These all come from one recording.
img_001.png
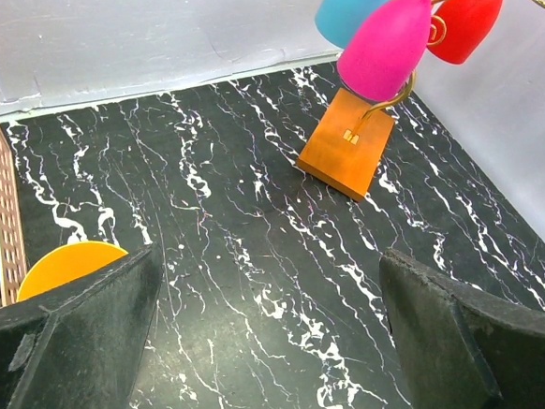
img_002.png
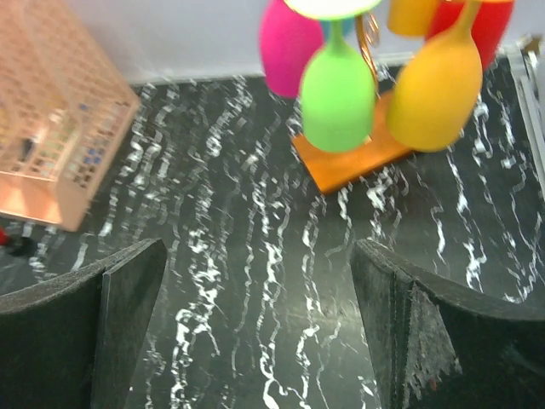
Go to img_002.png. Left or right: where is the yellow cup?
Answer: Right
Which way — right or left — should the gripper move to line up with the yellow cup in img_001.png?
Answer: Left
